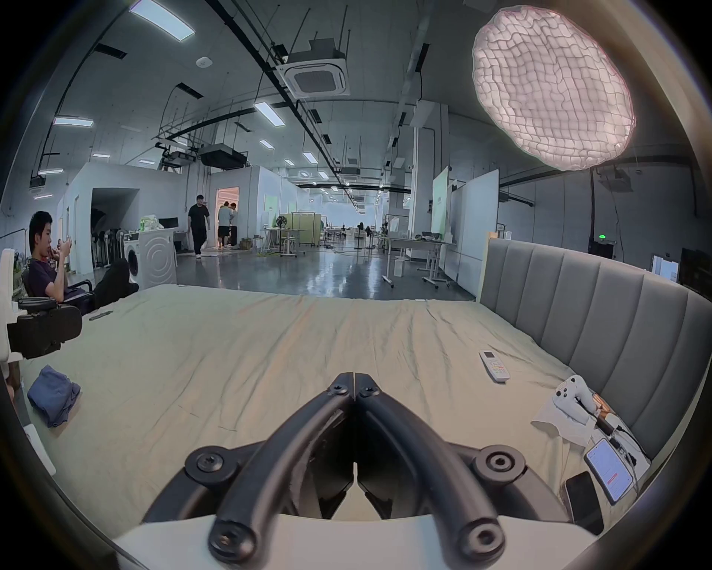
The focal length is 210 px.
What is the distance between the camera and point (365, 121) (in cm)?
544.3

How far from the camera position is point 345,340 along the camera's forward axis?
0.622m

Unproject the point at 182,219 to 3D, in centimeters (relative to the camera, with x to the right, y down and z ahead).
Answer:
(-587.3, -222.9, 531.1)

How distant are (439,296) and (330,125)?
6.508 m

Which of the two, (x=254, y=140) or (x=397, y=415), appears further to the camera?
(x=254, y=140)

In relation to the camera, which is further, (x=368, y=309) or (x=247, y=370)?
(x=368, y=309)

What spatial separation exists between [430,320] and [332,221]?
6.669 metres

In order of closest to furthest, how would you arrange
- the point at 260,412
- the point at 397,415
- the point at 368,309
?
the point at 397,415 < the point at 260,412 < the point at 368,309

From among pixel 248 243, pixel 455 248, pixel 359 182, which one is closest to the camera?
pixel 455 248

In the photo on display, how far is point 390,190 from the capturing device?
6513 mm

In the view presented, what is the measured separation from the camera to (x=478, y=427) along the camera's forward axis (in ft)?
0.972

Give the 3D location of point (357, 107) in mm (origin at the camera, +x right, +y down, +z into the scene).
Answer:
(40, -5351, 4850)

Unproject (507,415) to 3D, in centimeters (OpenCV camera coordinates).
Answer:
(31.6, 27.0, 31.0)

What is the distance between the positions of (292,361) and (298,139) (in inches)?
302.11

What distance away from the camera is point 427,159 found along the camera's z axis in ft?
16.520

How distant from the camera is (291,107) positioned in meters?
3.358

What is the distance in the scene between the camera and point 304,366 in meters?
0.482

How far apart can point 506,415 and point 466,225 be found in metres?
3.372

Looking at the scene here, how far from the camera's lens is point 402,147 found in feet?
19.427

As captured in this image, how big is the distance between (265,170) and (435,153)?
17.974ft

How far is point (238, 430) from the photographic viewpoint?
0.887 feet

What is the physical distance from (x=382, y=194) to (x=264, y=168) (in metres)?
4.129
